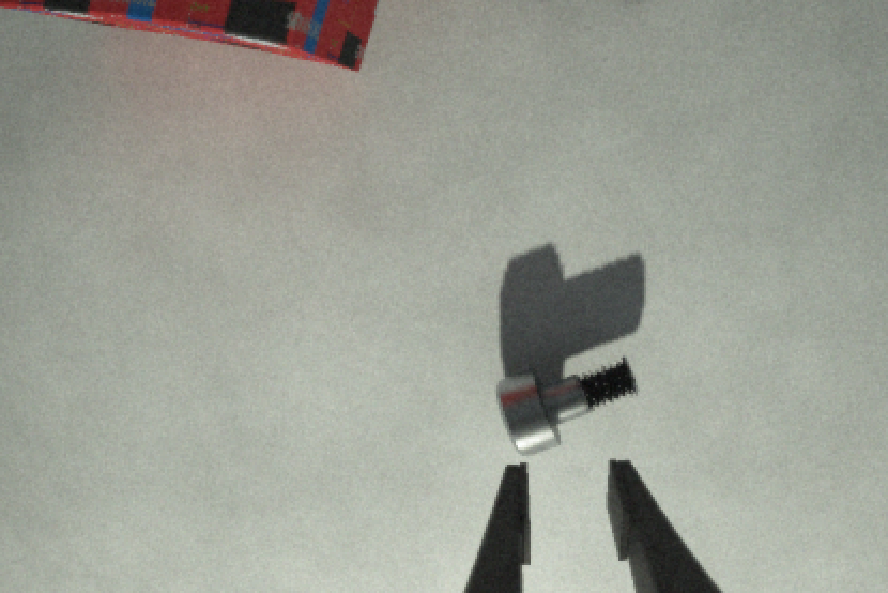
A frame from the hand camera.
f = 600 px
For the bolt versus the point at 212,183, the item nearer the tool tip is the bolt.
